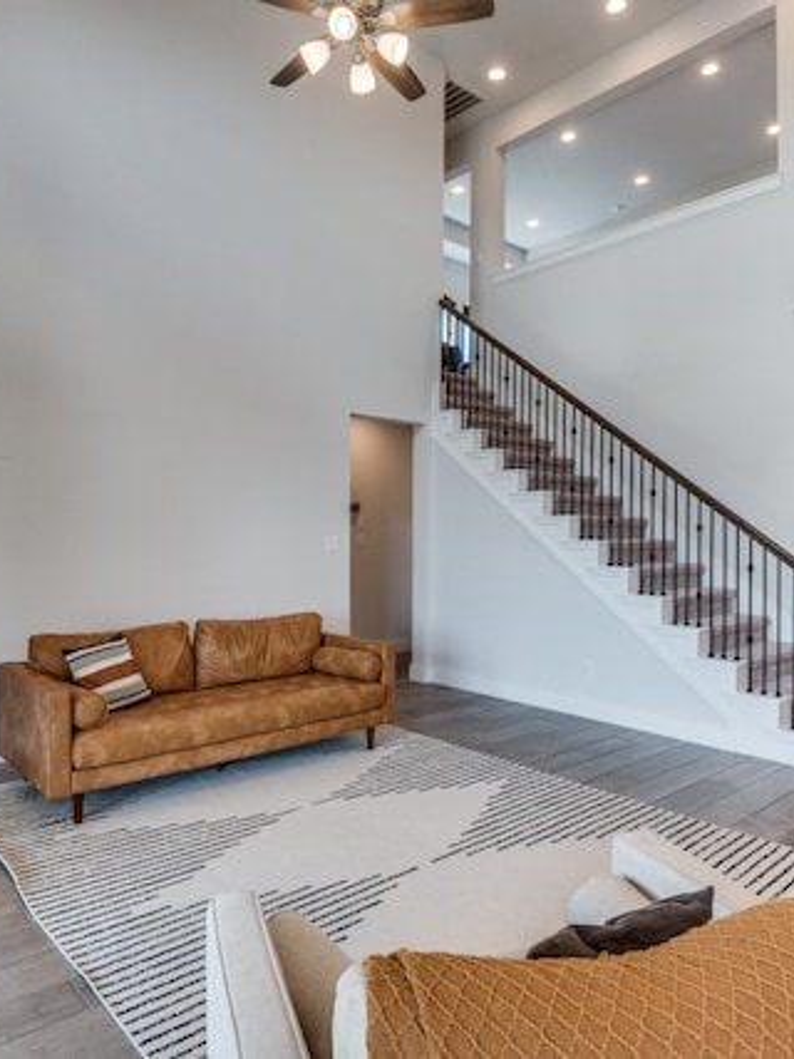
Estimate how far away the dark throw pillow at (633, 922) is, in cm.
123.6
